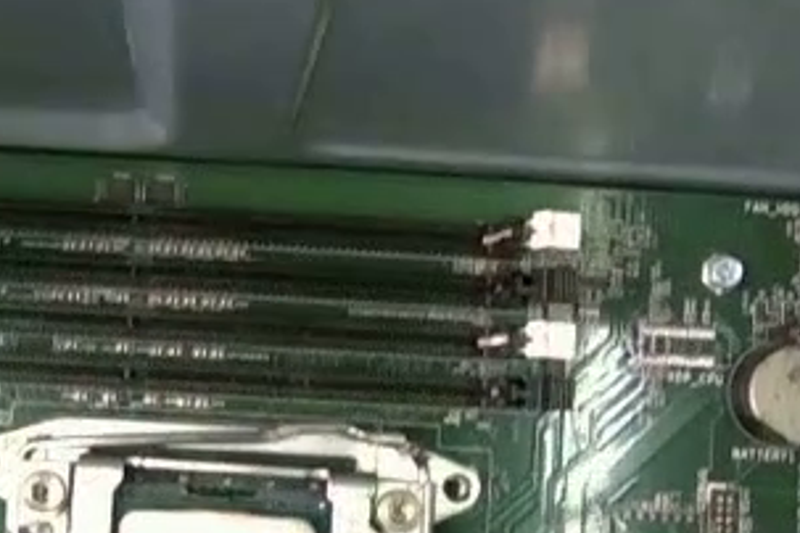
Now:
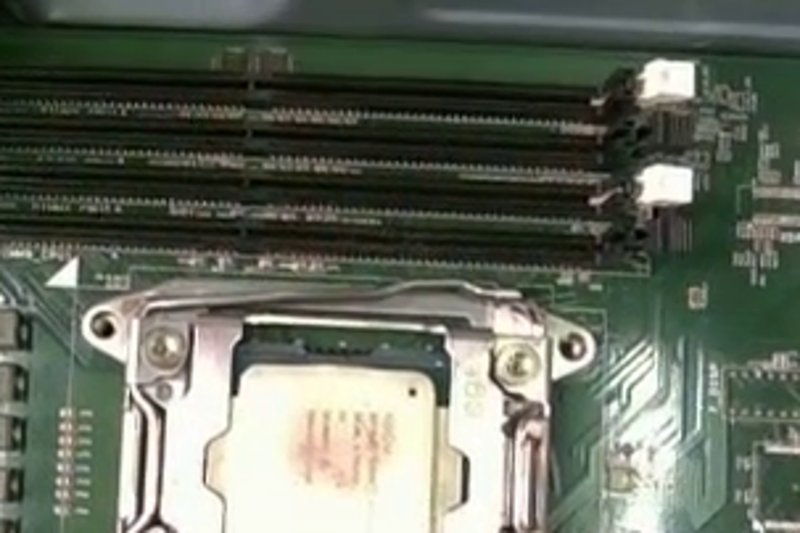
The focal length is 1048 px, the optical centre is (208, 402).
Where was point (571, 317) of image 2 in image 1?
[457, 457]
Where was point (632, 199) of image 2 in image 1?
[516, 349]
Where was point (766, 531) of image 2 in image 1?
out of view
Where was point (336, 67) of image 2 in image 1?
[225, 196]
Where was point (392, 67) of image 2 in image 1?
[282, 197]
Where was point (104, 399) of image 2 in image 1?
out of view
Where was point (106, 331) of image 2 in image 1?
out of view
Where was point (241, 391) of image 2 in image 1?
out of view
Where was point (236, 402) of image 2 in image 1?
out of view
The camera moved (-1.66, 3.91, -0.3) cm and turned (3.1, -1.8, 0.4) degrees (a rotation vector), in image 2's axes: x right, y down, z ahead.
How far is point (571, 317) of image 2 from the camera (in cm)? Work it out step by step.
Same point in image 1: (457, 457)
Lens distortion: small
Corrected for the turn = (457, 457) rotated by (-3.1, 1.8, -0.4) degrees = (494, 513)
Shift in y = 513 - 317 = 196 px
Pixels from centre = 513 - 402 = 111 px
Depth = (focal length × move down - pixels from centre × move ahead) / shift = (1048 × 3.91 - 111 × (-0.3)) / 196 = (4097.68 - (-33.3)) / 196 = 4130.98 / 196 = 21.1 cm
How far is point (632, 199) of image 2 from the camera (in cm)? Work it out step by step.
Same point in image 1: (516, 349)
Lens distortion: small
Corrected for the turn = (516, 349) rotated by (-3.1, 1.8, -0.4) degrees = (551, 403)
Shift in y = 403 - 199 = 204 px
Pixels from centre = 403 - 402 = 1 px
Depth = (focal length × move down - pixels from centre × move ahead) / shift = (1048 × 3.91 - 1 × (-0.3)) / 204 = (4097.68 - (-0.3)) / 204 = 4097.98 / 204 = 20.1 cm
